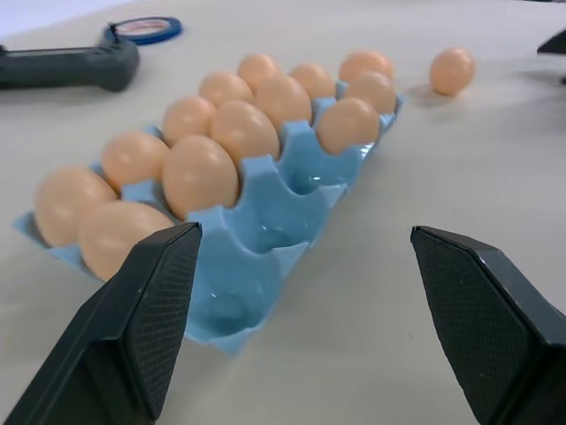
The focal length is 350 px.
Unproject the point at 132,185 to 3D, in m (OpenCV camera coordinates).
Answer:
(-0.077, -0.015, 0.179)

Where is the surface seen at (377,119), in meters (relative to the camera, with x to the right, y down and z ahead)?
(0.060, -0.060, 0.219)

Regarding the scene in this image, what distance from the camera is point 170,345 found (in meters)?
0.076

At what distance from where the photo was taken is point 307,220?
181 mm

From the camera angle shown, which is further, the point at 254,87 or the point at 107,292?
the point at 254,87

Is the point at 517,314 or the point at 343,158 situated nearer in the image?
the point at 517,314

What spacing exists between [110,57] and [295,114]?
24.8 centimetres

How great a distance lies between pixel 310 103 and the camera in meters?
0.250

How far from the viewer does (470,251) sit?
0.076 meters

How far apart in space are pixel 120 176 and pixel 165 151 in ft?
0.087

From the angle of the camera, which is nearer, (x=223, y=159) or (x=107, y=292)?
(x=107, y=292)

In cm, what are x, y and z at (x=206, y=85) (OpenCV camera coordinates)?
(-5.1, -8.8, 23.7)

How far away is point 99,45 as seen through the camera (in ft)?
1.223

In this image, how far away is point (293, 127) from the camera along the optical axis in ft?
0.697

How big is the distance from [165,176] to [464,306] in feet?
0.478

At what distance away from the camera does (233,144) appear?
0.191m

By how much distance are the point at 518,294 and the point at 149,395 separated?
0.071m

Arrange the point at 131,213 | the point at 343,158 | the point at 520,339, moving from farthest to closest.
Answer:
the point at 343,158 > the point at 131,213 > the point at 520,339

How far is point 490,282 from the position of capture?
6.7 centimetres

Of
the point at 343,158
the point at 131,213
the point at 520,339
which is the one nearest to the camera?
the point at 520,339

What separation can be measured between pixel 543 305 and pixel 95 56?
0.417m

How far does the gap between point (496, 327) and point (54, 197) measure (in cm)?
17.8

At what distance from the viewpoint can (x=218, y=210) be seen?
16.2 cm
